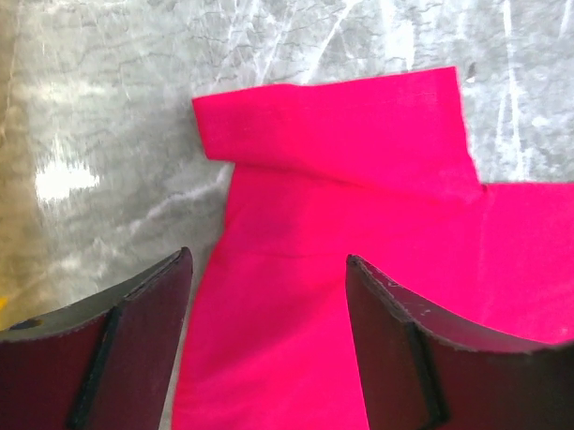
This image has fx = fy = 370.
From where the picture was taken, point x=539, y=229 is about 32.0 cm away.
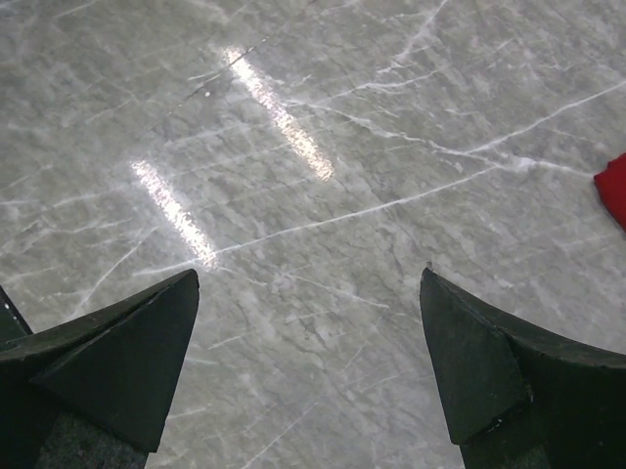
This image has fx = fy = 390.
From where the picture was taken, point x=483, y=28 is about 33.5 cm away.
